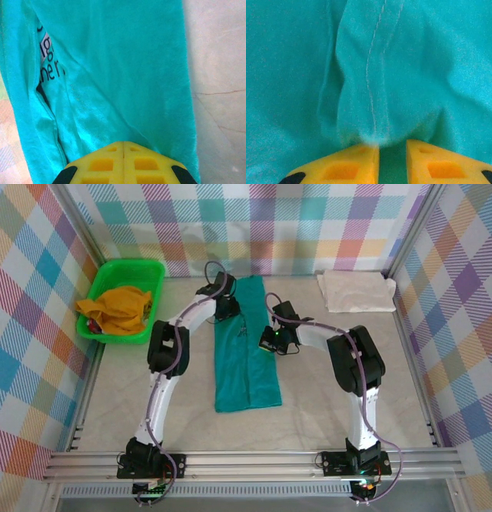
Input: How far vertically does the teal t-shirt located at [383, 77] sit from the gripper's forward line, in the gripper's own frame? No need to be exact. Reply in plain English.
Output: The end-effector-frame vertical offset from the gripper line to the teal t-shirt located at [383, 77] comes out to 1 inch up.
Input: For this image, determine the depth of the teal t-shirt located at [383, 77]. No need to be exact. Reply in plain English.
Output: The z-distance from the camera to the teal t-shirt located at [383, 77] is 4 inches.
